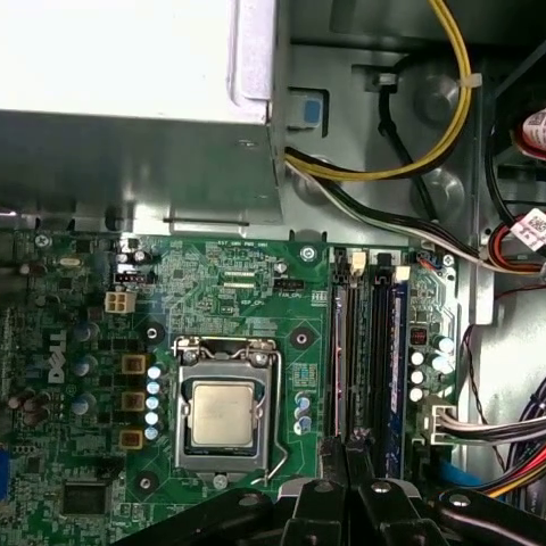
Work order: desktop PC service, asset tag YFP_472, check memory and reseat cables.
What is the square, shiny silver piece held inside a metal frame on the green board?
It is a computer processor sitting in its socket.
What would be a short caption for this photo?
Inside of an open desktop computer
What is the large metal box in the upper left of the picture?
Probably the power supply
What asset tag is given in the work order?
YFP_472
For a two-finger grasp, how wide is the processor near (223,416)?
About 32 millimetres.
